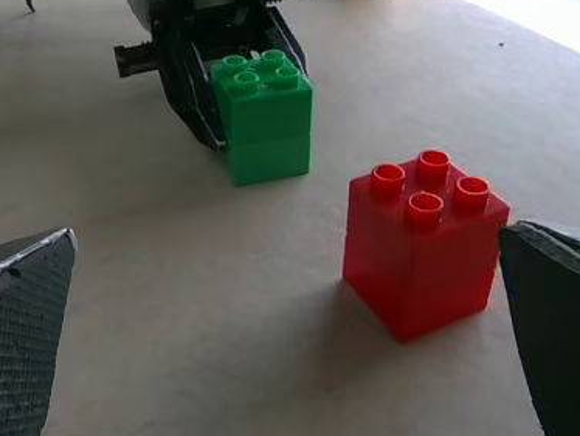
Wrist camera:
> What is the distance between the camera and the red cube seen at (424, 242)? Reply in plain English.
Roughly 0.159 m from the viewpoint.
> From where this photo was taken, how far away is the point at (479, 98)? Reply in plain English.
Maybe 0.285 m.
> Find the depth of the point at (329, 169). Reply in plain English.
It's 0.245 m away.
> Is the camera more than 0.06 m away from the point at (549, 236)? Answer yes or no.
yes
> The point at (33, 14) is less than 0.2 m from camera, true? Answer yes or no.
no
